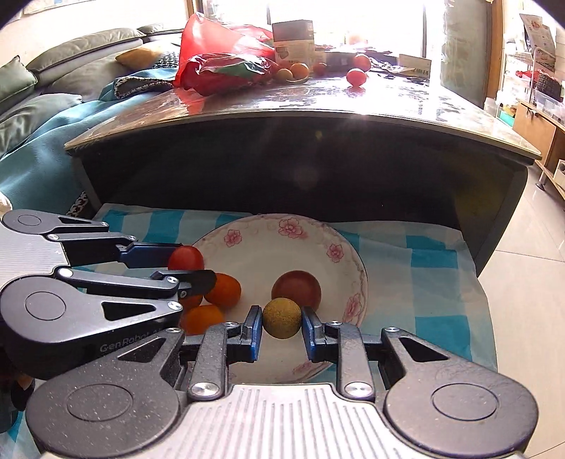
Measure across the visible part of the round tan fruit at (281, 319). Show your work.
Actual size ≈ 2.1 cm
Edge pixels: (281, 297), (281, 339)
Size in the image = 339 − 297 = 42 px
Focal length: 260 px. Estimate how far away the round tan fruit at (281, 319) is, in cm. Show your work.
Distance = focal length × actual size ÷ size in the image = 260 × 2.1 ÷ 42 = 13.0 cm
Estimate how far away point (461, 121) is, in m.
0.187
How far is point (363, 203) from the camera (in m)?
0.269
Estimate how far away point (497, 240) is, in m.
0.239
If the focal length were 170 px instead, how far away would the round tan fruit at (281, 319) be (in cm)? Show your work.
Distance = focal length × actual size ÷ size in the image = 170 × 2.1 ÷ 42 = 8.5 cm
